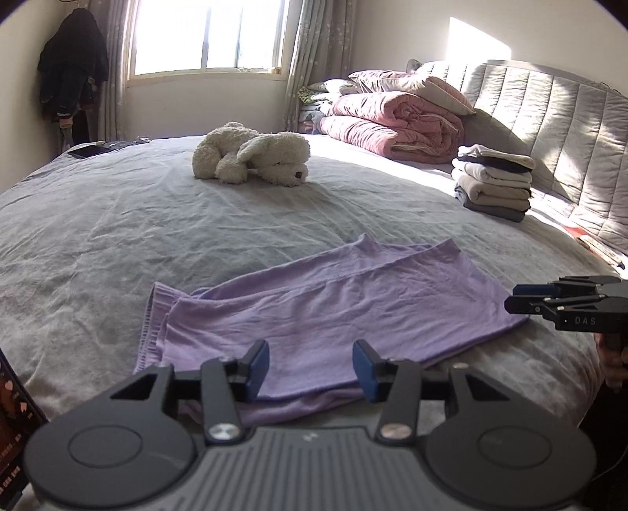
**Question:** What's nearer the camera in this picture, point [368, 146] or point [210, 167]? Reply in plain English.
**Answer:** Weighing point [368, 146] against point [210, 167] for camera distance, the nearer is point [210, 167].

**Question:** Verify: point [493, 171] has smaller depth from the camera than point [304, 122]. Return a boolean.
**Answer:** True

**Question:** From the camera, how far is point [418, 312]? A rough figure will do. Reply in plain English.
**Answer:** In camera coordinates, point [418, 312] has a depth of 26 cm.

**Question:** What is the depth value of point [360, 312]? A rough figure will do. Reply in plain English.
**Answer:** In camera coordinates, point [360, 312] has a depth of 25 cm.

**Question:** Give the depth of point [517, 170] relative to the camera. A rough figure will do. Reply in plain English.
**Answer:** Point [517, 170] lies at roughly 58 cm from the camera.

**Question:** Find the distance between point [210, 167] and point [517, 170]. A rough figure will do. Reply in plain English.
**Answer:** Going straight from point [210, 167] to point [517, 170] covers 75 cm.

